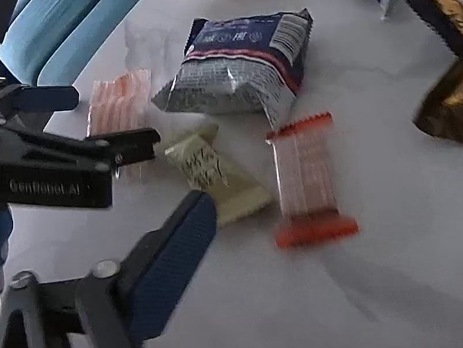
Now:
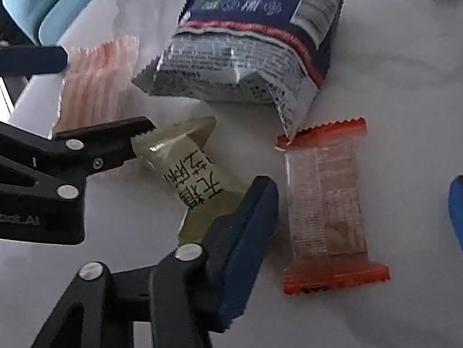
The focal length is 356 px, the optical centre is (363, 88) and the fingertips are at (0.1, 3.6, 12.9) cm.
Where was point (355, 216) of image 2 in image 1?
[327, 185]
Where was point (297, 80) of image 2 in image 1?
[277, 88]
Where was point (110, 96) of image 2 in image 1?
[131, 118]
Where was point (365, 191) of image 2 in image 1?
[334, 166]
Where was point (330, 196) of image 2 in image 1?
[307, 171]
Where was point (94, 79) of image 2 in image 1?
[116, 105]
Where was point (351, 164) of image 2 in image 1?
[322, 147]
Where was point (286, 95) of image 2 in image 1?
[270, 99]
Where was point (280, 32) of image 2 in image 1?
[262, 54]
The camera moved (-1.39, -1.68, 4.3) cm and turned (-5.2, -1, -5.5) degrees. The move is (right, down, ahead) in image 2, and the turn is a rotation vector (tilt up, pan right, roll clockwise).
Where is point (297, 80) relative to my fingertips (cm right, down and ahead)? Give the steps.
Match in image 1: (277, 88)
Lens distortion: small
With the camera's turn undone = (277, 88) rotated by (5.2, 1, 5.5) degrees = (285, 48)
Parallax in y = 48 − 80 = -32 px
Pixels from centre = 48 − 88 = -40 px
Depth = (focal length × move down − pixels from centre × move ahead) / parallax = (356 × (-1.68) − (-40) × 4.3) / (-32) = (-598.08 − (-172)) / (-32) = -426.08 / (-32) = 13.3 cm
Right of the camera = (x − centre x) × depth / focal length = (297 − 363) × 13.3 / 356 = -2.5 cm
Down from the camera = (y − centre y) × depth / focal length = (80 − 88) × 13.3 / 356 = -0.3 cm
From the fingertips = (right, down, depth) − fingertips = (-2.5, -0.3, 13.3) − (0.1, 3.6, 12.9) = (-2.6, -3.9, 0.4) cm
Between the fingers? no
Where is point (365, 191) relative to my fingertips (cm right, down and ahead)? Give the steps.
Match in image 1: (334, 166)
Lens distortion: small
With the camera's turn undone = (334, 166) rotated by (5.2, 1, 5.5) degrees = (335, 130)
Parallax in y = 130 − 191 = -61 px
Pixels from centre = 130 − 88 = 42 px
Depth = (focal length × move down − pixels from centre × move ahead) / parallax = (356 × (-1.68) − 42 × 4.3) / (-61) = (-598.08 − 180.6) / (-61) = -778.68 / (-61) = 12.8 cm
Right of the camera = (x − centre x) × depth / focal length = (365 − 363) × 12.8 / 356 = 0.1 cm
Down from the camera = (y − centre y) × depth / focal length = (191 − 88) × 12.8 / 356 = 3.7 cm
From the fingertips = (right, down, depth) − fingertips = (0.1, 3.7, 12.8) − (0.1, 3.6, 12.9) = (0.0, 0.1, -0.1) cm
Between the fingers? yes
